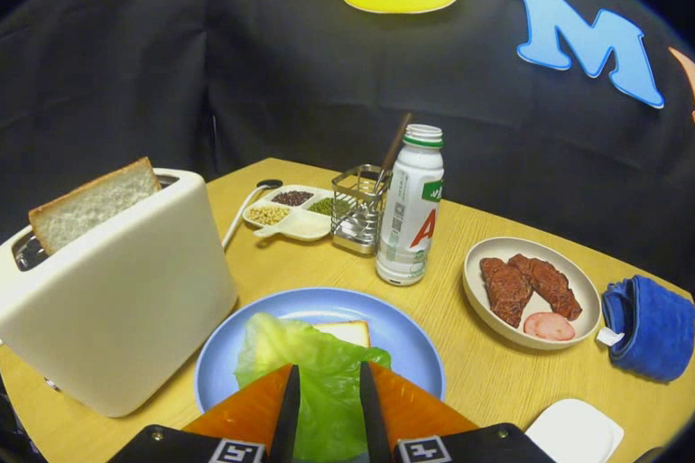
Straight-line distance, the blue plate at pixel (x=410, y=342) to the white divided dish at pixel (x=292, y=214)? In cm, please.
I'd say 31.5 centimeters.
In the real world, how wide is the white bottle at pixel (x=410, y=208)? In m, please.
About 0.057 meters, judging by the image.
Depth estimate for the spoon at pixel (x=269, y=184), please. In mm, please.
621 millimeters.
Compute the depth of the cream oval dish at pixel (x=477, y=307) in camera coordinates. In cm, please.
I'd estimate 29.1 centimeters.
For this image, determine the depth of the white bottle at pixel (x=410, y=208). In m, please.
0.295 meters.
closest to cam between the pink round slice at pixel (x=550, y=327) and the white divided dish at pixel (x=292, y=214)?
Going with the pink round slice.
